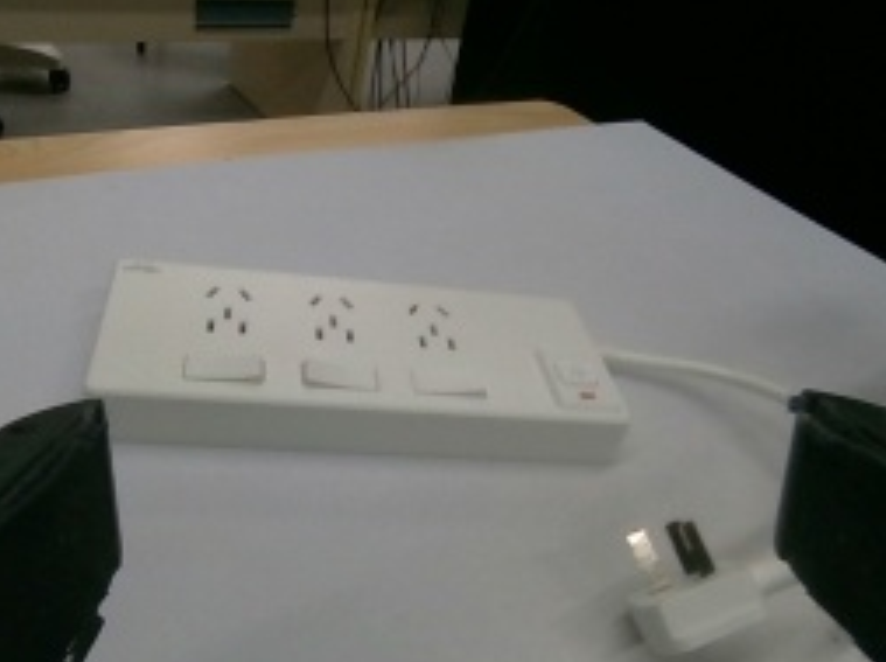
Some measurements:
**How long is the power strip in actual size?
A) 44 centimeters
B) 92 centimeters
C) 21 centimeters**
C) 21 centimeters

